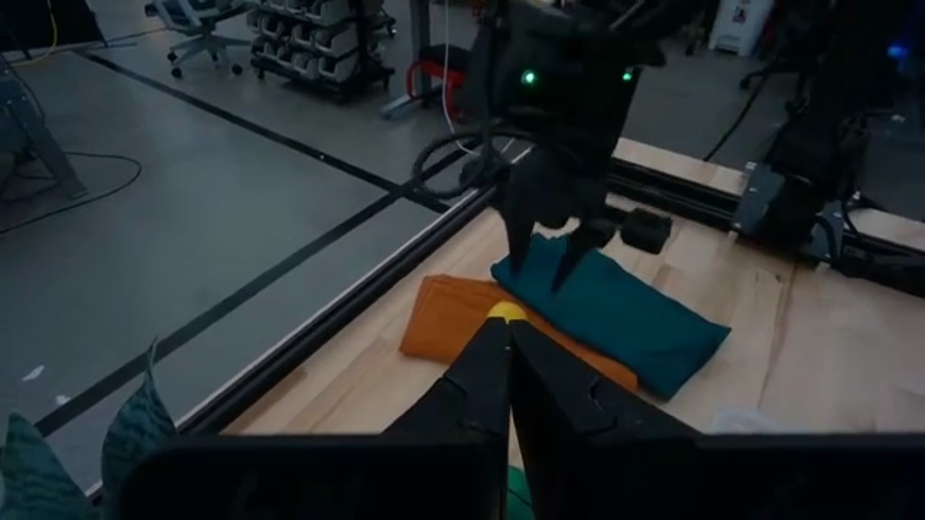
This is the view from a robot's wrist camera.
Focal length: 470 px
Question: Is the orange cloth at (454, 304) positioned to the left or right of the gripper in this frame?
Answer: left

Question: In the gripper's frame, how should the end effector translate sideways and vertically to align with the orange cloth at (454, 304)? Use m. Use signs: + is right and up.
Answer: [-0.024, -0.164]

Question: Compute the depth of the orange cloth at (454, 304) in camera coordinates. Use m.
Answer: 0.521

